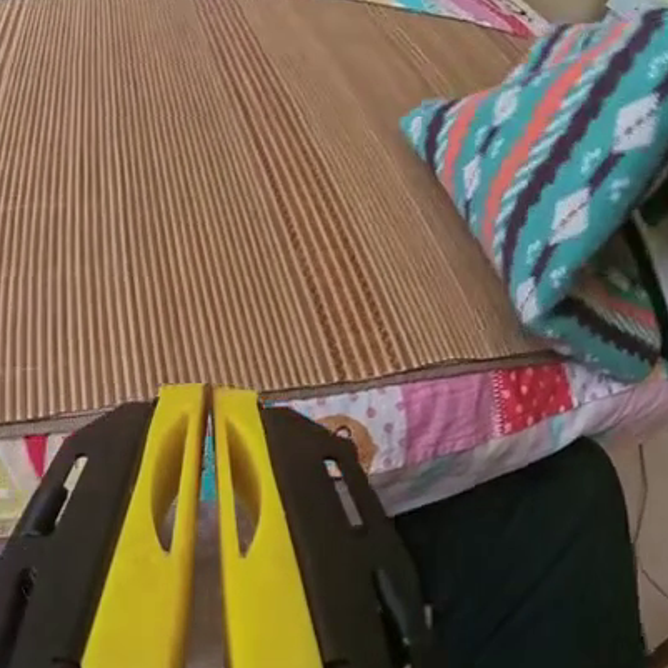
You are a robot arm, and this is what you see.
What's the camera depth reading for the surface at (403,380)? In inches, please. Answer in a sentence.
It's 20.2 in away.
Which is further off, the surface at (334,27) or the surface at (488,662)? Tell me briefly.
The surface at (334,27), I'd say.
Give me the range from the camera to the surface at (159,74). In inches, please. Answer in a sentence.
The surface at (159,74) sits about 27.0 in away.
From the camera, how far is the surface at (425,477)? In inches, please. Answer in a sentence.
Its depth is about 20.9 in.
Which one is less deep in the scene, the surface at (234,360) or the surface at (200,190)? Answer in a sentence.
The surface at (234,360) is closer.
